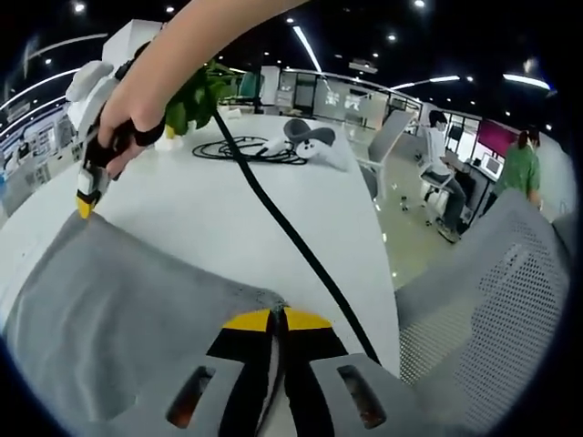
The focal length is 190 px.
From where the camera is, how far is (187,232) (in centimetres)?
21.5

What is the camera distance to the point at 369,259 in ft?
0.703

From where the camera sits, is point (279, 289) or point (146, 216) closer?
point (279, 289)

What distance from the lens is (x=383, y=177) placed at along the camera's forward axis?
0.893m

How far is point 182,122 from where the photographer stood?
385 millimetres

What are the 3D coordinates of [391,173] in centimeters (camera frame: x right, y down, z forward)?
(200.8, -92.0, 319.0)

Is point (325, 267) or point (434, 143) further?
point (434, 143)

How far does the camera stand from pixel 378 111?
15.307ft

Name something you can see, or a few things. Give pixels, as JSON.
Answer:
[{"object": "grey towel", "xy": [118, 309]}, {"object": "black cable", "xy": [305, 252]}]

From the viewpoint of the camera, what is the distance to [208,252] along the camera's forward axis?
0.195 metres

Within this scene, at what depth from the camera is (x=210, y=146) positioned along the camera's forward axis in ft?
1.733

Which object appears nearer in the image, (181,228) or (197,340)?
(197,340)

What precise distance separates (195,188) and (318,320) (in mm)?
299

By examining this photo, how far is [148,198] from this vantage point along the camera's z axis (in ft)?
0.877

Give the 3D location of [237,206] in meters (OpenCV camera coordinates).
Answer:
(-0.070, -0.023, 0.274)

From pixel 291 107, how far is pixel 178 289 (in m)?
6.099

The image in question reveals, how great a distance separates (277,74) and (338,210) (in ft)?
20.596

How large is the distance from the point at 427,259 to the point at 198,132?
1983 millimetres
